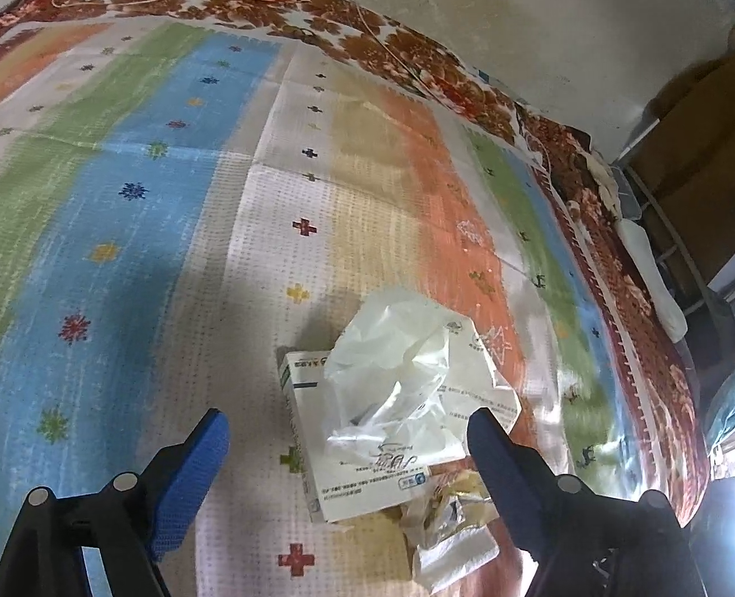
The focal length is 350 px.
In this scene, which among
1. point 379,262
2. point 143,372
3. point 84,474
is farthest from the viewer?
point 379,262

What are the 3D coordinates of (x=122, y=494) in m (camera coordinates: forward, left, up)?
(0.059, 0.061, -0.048)

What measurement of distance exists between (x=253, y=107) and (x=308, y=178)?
13.6cm

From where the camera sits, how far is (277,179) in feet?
0.929

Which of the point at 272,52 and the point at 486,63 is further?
the point at 486,63

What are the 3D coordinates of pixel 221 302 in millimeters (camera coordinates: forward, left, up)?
(205, 92, -2)

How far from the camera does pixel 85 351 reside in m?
0.145

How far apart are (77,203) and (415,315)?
0.829 ft

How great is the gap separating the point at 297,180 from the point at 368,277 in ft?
0.367

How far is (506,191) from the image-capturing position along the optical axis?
55.4 cm

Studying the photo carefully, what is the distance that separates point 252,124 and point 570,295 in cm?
49.3

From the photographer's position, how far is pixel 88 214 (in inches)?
7.23

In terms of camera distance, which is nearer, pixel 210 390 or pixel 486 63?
pixel 210 390

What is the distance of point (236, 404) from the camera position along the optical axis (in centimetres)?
17.7

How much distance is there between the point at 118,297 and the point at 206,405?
0.088m

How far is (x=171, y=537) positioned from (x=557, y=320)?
1.511 feet

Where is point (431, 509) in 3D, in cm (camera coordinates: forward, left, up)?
(16.2, -3.7, -11.5)

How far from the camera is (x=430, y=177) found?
0.405m

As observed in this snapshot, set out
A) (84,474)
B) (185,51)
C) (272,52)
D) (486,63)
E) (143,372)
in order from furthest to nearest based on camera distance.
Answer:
(486,63), (272,52), (185,51), (143,372), (84,474)

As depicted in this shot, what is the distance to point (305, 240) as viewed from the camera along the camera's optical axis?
0.262 meters

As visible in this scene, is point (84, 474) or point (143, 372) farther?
point (143, 372)

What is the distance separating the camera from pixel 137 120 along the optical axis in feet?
0.821

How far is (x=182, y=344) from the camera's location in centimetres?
17.9
